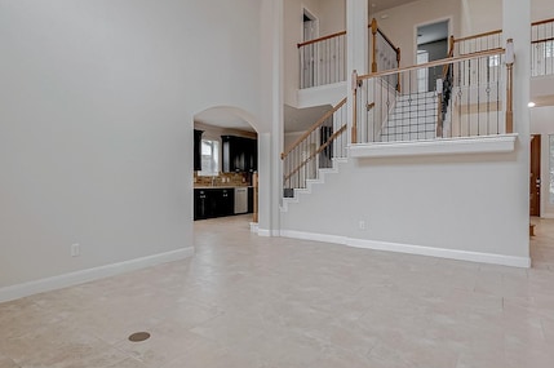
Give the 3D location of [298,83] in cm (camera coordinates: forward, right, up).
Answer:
(791, 46, 229)

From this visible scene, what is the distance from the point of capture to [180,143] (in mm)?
4727

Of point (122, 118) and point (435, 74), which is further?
point (435, 74)

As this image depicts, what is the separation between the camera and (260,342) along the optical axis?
2.37 m

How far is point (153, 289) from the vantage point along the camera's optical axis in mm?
3449

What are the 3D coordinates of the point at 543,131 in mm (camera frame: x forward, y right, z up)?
(10163, 7203, 1458)

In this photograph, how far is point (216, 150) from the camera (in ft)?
34.3

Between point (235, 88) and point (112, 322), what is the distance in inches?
164

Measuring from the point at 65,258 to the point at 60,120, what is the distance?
56.9 inches

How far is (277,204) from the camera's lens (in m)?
6.76

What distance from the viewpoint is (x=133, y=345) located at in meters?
2.28

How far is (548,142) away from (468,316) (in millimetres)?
9557

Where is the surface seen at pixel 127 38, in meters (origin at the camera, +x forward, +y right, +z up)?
(4.05, -1.83, 1.77)

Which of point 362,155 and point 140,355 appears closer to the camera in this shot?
point 140,355

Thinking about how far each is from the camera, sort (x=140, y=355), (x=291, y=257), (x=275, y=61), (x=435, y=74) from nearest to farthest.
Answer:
(x=140, y=355) < (x=291, y=257) < (x=275, y=61) < (x=435, y=74)

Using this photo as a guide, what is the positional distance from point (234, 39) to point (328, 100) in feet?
8.09

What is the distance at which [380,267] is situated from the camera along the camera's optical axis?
14.6 ft

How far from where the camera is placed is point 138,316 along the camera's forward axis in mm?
2767

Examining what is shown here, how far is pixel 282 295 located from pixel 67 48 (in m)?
3.36

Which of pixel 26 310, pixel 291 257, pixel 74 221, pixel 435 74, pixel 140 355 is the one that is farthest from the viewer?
pixel 435 74

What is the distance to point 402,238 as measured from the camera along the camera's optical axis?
5.42 metres

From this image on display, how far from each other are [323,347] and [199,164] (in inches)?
302

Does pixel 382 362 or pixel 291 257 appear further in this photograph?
pixel 291 257
